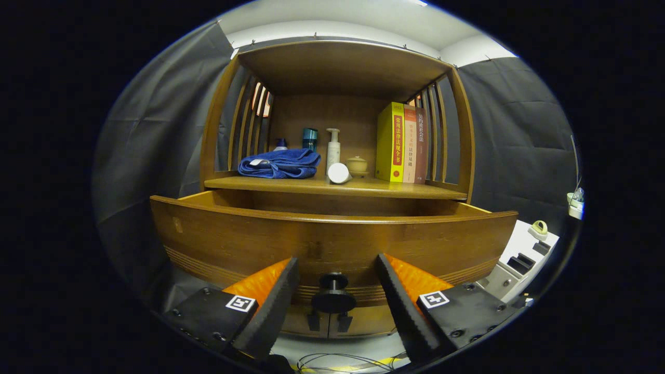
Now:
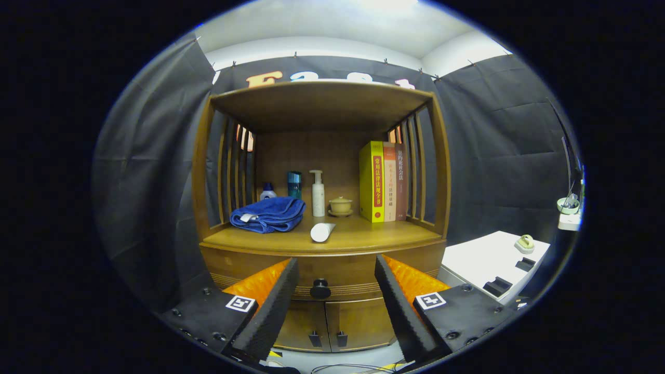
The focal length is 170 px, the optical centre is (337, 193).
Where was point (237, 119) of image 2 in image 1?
[258, 76]
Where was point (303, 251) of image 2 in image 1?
[317, 189]
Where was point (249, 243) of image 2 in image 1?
[255, 185]
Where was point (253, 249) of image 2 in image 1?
[259, 187]
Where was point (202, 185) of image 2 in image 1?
[216, 126]
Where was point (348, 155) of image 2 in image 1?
[367, 119]
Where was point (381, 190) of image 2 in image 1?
[400, 149]
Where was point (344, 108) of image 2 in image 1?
[366, 70]
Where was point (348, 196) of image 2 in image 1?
[365, 157]
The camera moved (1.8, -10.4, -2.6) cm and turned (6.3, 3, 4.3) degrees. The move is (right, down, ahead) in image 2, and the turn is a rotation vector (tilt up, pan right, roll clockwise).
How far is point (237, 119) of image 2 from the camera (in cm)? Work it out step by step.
Match in image 1: (258, 76)
Lens distortion: too large to triangulate
Depth ≈ 46.0 cm
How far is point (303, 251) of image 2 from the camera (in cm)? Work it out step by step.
Match in image 1: (317, 189)
Lens distortion: too large to triangulate
Depth ≈ 32.0 cm
